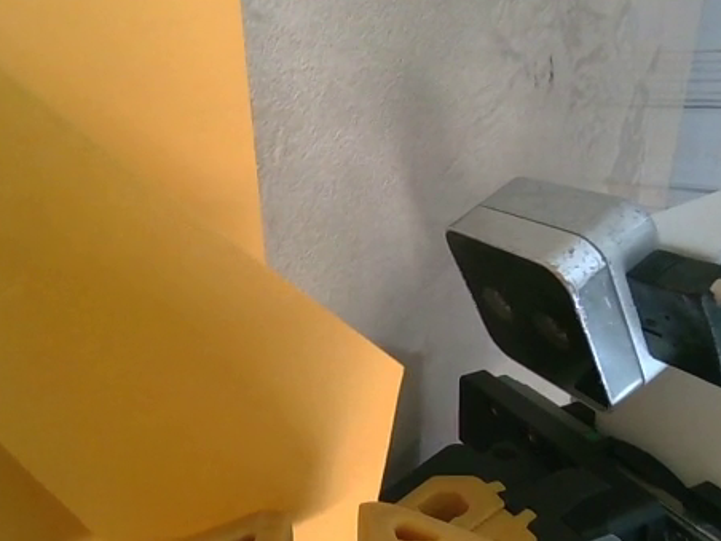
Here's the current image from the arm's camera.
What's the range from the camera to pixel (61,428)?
7.2 centimetres
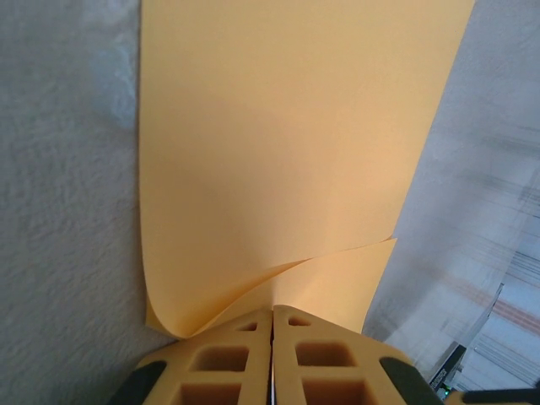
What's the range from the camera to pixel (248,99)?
6.0 centimetres
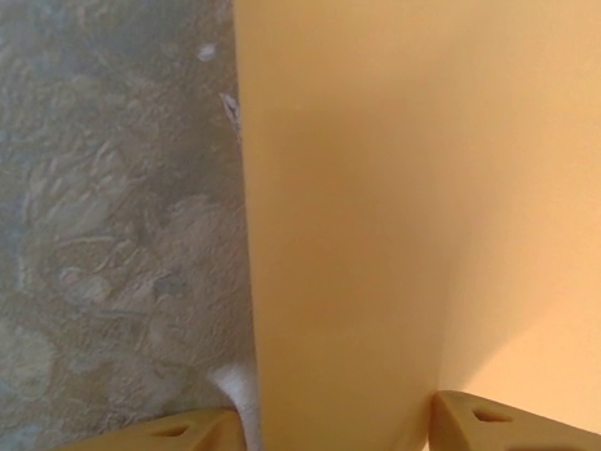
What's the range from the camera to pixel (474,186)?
7.6 centimetres
